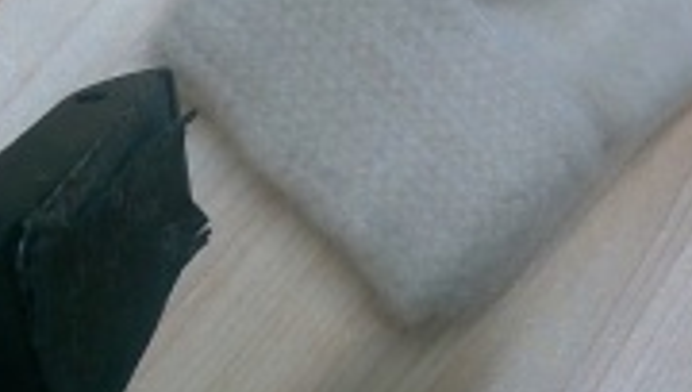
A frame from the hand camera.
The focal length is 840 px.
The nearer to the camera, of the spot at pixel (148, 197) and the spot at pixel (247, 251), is the spot at pixel (148, 197).
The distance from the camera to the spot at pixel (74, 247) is eight centimetres.
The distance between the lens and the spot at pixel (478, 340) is sixteen centimetres.
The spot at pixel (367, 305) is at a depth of sixteen centimetres.
